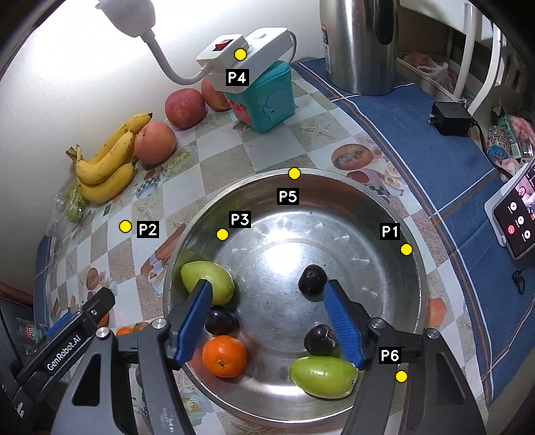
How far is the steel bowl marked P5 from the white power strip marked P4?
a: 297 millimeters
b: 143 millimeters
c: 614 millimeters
b: 143 millimeters
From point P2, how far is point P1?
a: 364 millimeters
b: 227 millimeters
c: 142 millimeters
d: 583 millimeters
a: 364 millimeters
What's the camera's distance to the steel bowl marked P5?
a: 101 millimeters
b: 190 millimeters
b: 190 millimeters
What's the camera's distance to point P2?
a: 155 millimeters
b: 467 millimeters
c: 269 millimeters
c: 269 millimeters
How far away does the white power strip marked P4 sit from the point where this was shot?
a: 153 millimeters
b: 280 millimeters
a: 153 millimeters
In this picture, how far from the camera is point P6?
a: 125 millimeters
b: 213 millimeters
a: 125 millimeters
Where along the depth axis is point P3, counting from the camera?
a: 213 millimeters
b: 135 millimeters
a: 213 millimeters
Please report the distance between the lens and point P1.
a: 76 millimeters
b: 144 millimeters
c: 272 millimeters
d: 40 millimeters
b: 144 millimeters
